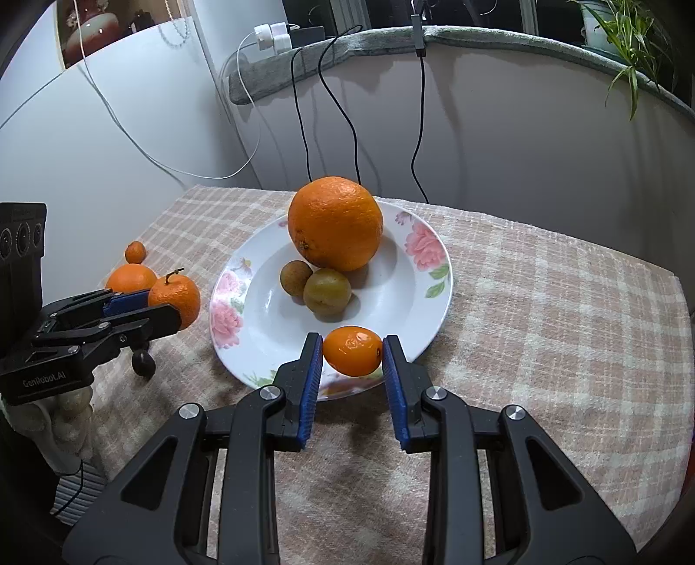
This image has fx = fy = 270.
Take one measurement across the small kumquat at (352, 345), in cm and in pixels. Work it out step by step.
Actual size ≈ 2.4 cm
Endpoints: (352, 325), (352, 377)
Size in pixels = 377 − 325 = 52 px
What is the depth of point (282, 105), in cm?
43.7
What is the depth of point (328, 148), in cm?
47.8
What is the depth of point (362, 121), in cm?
40.2
